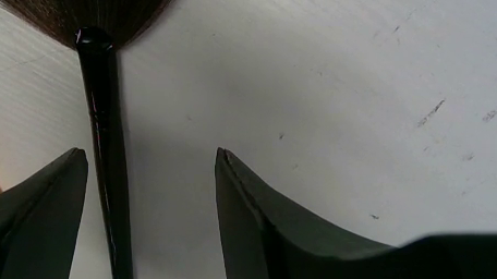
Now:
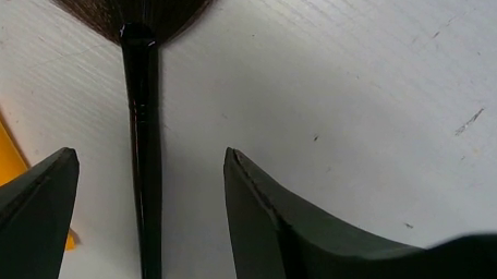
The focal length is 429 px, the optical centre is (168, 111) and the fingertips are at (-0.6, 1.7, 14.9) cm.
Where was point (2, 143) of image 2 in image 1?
out of view
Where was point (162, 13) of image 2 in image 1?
[118, 16]
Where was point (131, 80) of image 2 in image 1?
[89, 86]
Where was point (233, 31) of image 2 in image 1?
[194, 30]
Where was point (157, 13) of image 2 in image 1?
[112, 16]
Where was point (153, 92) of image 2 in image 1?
[114, 97]
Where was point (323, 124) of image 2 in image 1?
[288, 122]
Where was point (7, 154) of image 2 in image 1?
out of view
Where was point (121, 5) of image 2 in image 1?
[74, 9]
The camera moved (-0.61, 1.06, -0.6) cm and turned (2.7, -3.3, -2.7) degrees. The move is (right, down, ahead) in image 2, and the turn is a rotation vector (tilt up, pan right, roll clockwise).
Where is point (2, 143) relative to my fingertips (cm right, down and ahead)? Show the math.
Same point in image 1: out of view, so can't triangulate
Depth by eye: about 21.1 cm
Right of the camera = (x - centre x) * depth / focal length = (2 - 168) * 21.1 / 429 = -8.2 cm
Down from the camera = (y - centre y) * depth / focal length = (143 - 111) * 21.1 / 429 = 1.6 cm
From the fingertips = (right, down, depth) - fingertips = (-8.2, 1.6, 21.1) - (-0.6, 1.7, 14.9) = (-7.6, -0.1, 6.2) cm
Would the fingertips close on that exact spot? no
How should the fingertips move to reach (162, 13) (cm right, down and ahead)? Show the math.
Same point in image 1: (118, 16)
Lens distortion: small
With the camera's turn undone = (118, 16) rotated by (-2.7, 3.3, 2.7) degrees = (147, 36)
Parallax in y = 36 - 13 = 23 px
Pixels from centre = 36 - 111 = -75 px
Depth = (focal length * move down - pixels from centre * move ahead) / parallax = (429 * 1.06 - (-75) * (-0.6)) / 23 = (454.74 - 45) / 23 = 409.74 / 23 = 17.8 cm
Right of the camera = (x - centre x) * depth / focal length = (162 - 168) * 17.8 / 429 = -0.2 cm
Down from the camera = (y - centre y) * depth / focal length = (13 - 111) * 17.8 / 429 = -4.1 cm
From the fingertips = (right, down, depth) - fingertips = (-0.2, -4.1, 17.8) - (-0.6, 1.7, 14.9) = (0.4, -5.8, 2.9) cm
Would the fingertips close on that exact spot? no
